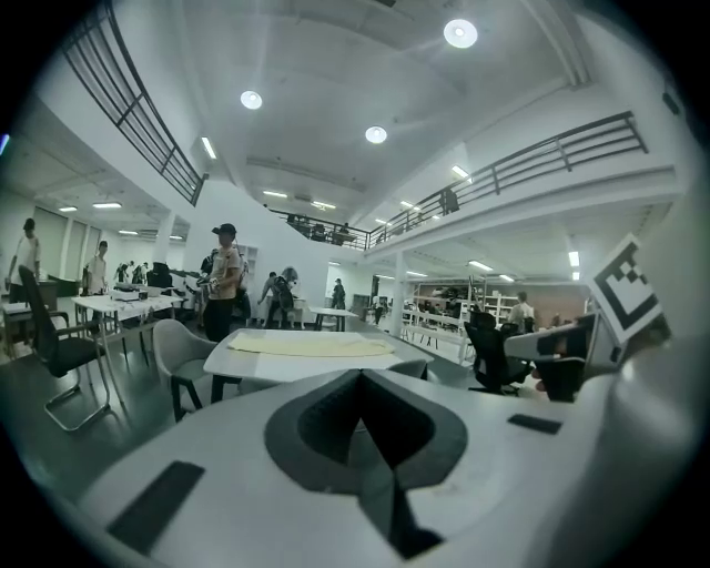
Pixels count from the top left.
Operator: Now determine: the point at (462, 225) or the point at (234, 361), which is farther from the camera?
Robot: The point at (462, 225)
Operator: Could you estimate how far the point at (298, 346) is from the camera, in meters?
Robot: ~0.91 m
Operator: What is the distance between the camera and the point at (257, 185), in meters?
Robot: ~7.37 m
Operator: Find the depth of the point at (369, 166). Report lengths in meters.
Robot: ~5.93 m
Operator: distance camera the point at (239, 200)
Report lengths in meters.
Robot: ~3.80 m
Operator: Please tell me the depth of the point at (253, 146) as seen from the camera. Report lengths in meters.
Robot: ~5.00 m
